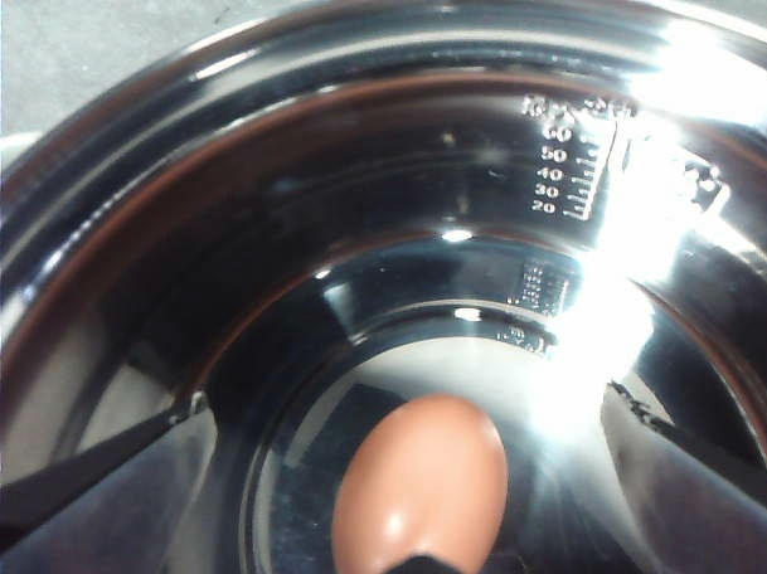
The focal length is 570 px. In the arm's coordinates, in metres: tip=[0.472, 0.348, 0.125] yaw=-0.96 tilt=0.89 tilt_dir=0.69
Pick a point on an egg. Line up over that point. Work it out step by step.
Egg: pixel (422, 497)
Spot straight below the gripper: (417, 428)
Gap right in the picture ≈ 0.002 m
Gap up in the picture ≈ -0.017 m
Picture right, in the arm's axes = (cos(yaw), sin(yaw)) = (cos(-0.96), sin(-0.96)) = (0.574, -0.819)
Picture up, in the arm's axes = (-sin(yaw), cos(yaw)) = (0.819, 0.574)
Move = gap right × picture right + gap up × picture up = 0.002 × (0.574, -0.819) + (-0.017) × (0.819, 0.574) = (-0.013, -0.011) m
Target = tip + move = (0.472, 0.348) + (-0.013, -0.011) = (0.459, 0.337) m
Distance to move = √((-0.013)² + (-0.011)²) = 0.017 m
Lined up before the move (within 0.02 m)? 0.017 < 0.02, so yes
